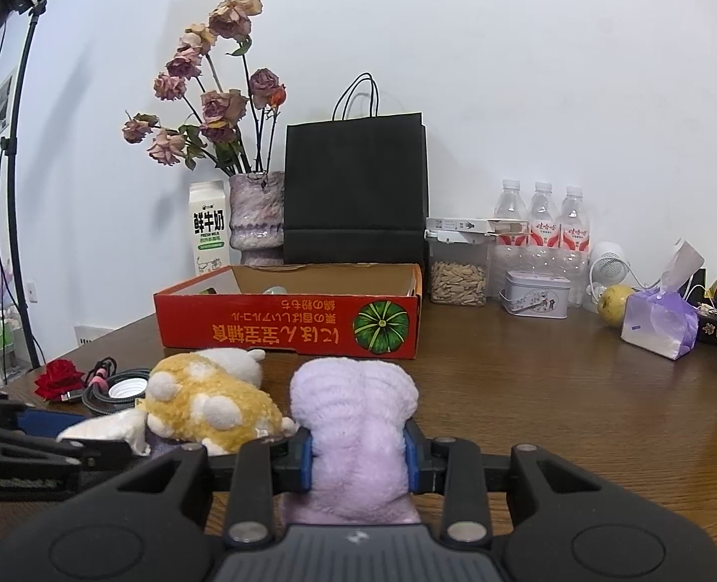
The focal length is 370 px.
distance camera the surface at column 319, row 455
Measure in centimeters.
10.1 cm
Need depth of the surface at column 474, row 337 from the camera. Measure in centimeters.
45.9 cm
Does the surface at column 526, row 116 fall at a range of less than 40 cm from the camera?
nope
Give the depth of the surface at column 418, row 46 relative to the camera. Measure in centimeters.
62.8 cm
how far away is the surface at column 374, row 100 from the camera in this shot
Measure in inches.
26.7 in
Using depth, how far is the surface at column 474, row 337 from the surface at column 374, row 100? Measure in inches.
20.0 in
